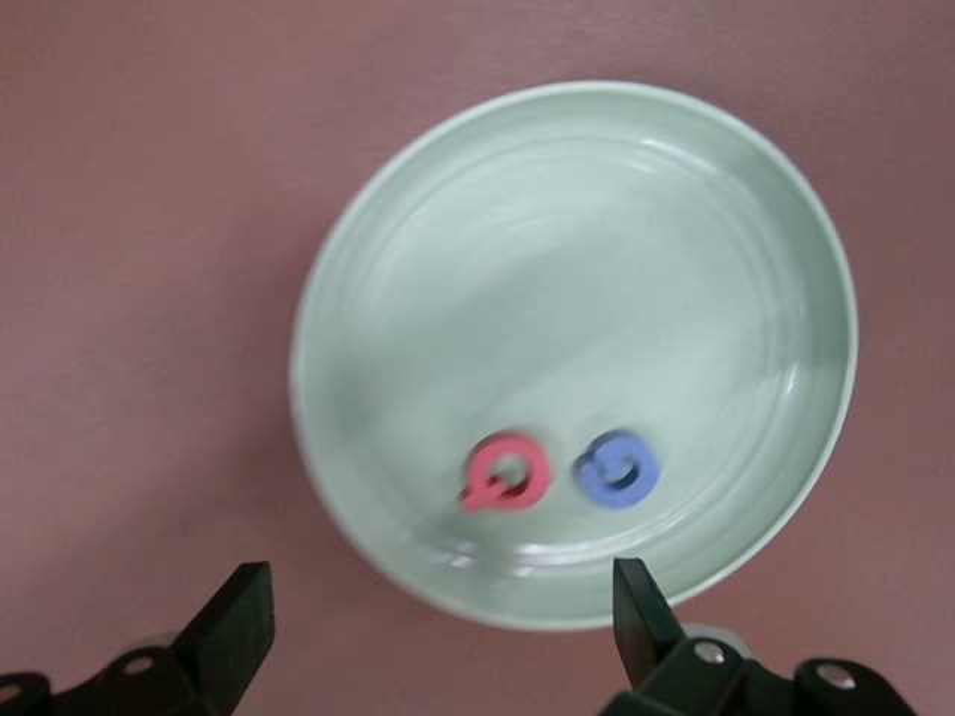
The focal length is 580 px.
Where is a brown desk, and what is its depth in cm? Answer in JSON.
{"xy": [135, 225], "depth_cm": 20.1}
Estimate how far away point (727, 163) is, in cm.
19.3
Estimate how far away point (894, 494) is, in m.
0.251
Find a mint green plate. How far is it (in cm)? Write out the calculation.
Position in the image: (448, 267)
Endpoints: (298, 441), (848, 269)
Span in pixels = √((848 - 298)² + (441 - 269)²) = 576 px
Real span ≈ 19.6 cm
Distance from the camera = focal length × real span / span in pixels = 580 × 19.6 / 576 = 19.7 cm
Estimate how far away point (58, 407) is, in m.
0.217
